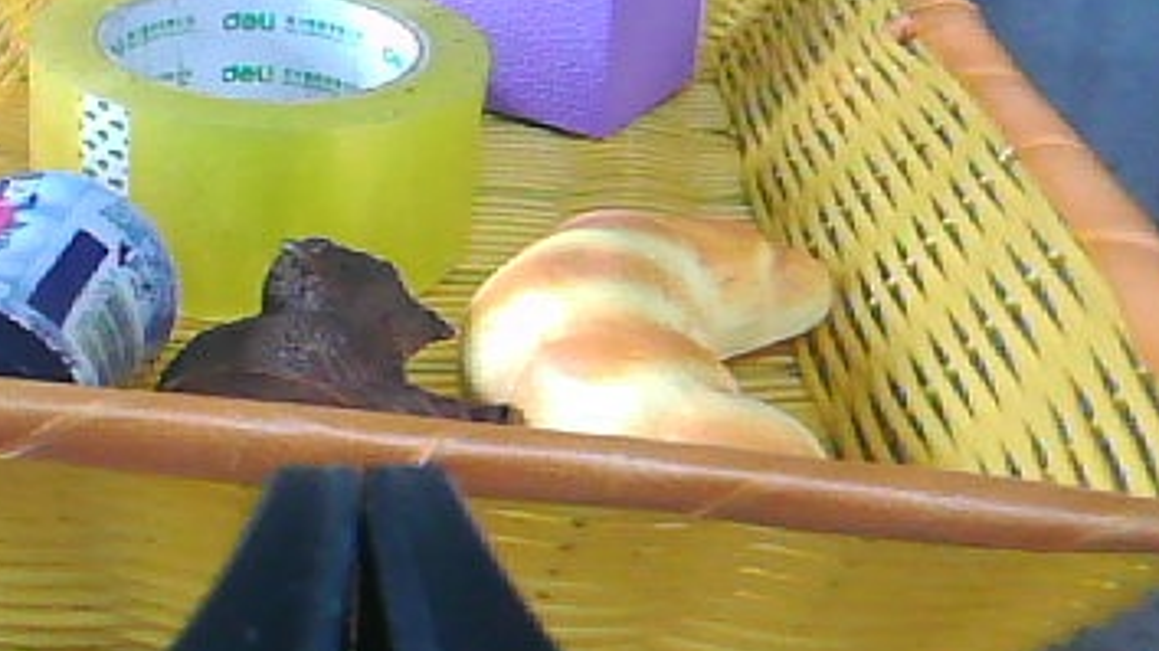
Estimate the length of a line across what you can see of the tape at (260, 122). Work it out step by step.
Actual size ≈ 10.4 cm
Edge pixels: (31, 147), (482, 147)
Apparent size = 482 - 31 = 451 px
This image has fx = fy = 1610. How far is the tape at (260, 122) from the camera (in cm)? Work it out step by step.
Depth = focal length * actual size / apparent size = 1610 * 10.4 / 451 = 37.1 cm
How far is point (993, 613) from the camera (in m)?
0.221
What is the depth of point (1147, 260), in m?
0.263
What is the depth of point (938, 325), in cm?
31.2
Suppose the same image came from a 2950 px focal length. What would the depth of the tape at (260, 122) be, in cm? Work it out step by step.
Depth = focal length * actual size / apparent size = 2950 * 10.4 / 451 = 68.0 cm
